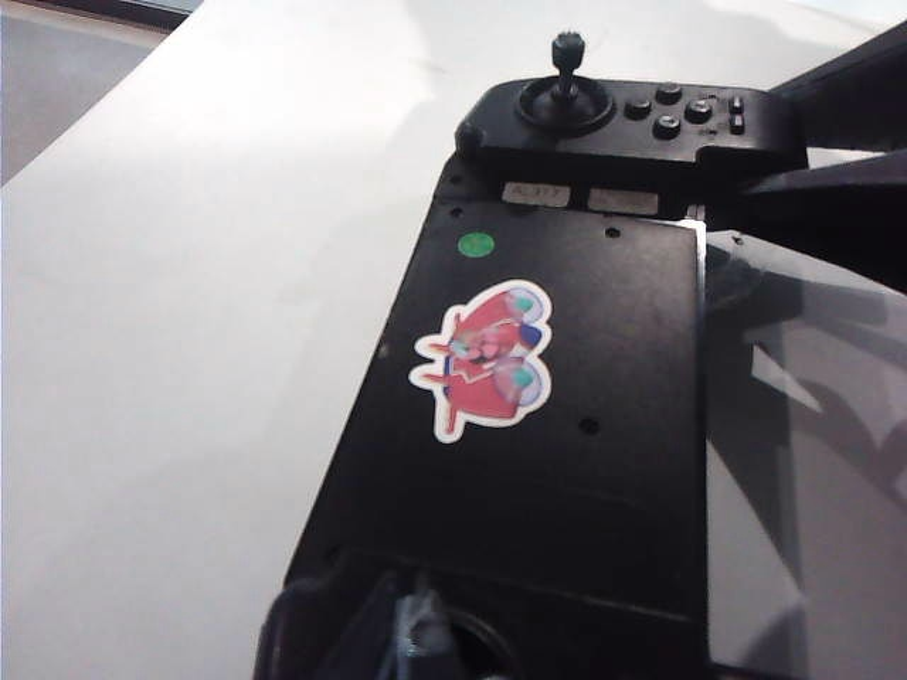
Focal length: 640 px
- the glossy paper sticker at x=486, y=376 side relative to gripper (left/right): Right.
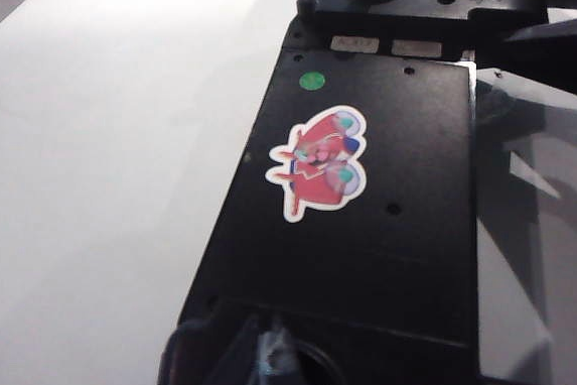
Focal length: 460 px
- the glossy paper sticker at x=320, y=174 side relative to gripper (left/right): Right.
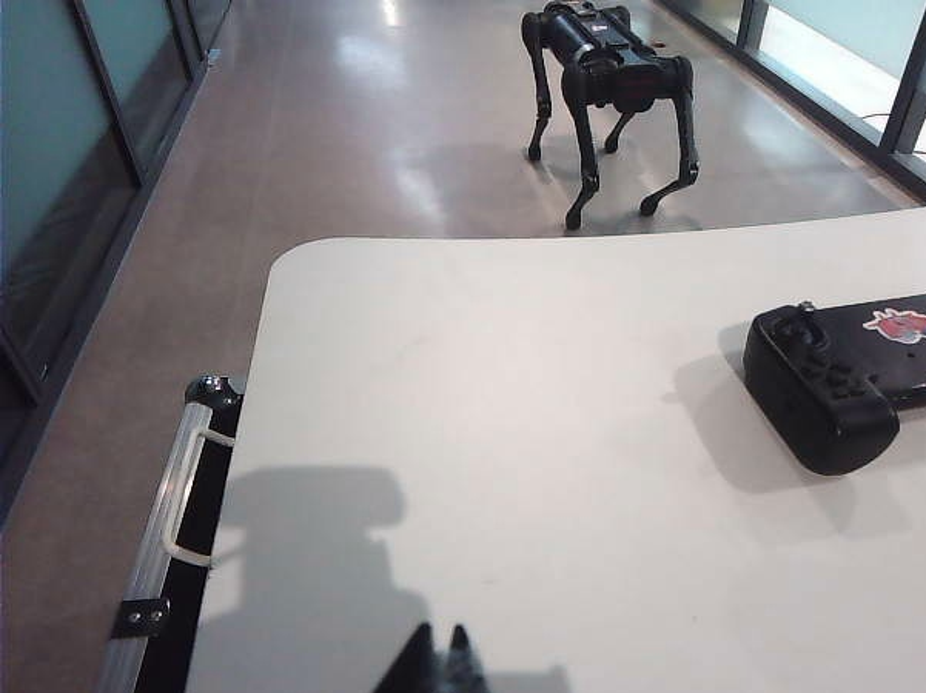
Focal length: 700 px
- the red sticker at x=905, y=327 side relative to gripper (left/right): Right.
